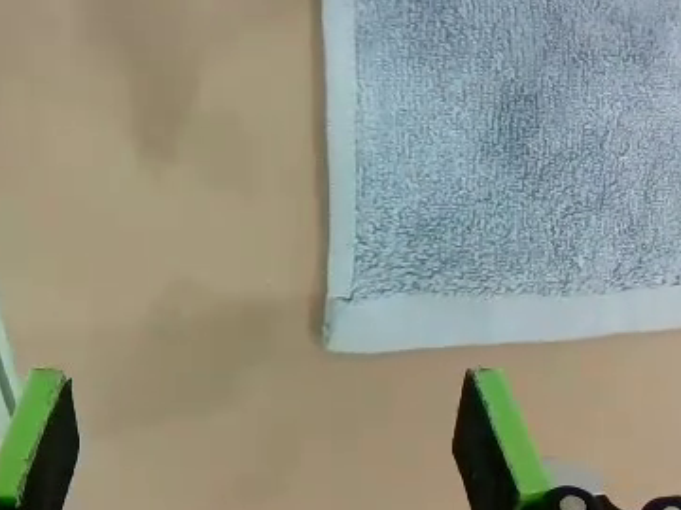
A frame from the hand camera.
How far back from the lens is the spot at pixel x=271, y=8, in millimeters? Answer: 163 millimeters
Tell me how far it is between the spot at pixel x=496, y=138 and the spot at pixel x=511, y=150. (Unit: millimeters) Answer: 6 millimeters
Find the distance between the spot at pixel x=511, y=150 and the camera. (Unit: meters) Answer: 0.187 meters
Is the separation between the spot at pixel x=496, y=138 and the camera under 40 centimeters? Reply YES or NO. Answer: YES
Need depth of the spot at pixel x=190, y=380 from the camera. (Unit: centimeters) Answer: 20.9 centimeters
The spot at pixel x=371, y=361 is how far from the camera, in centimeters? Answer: 21.3 centimeters
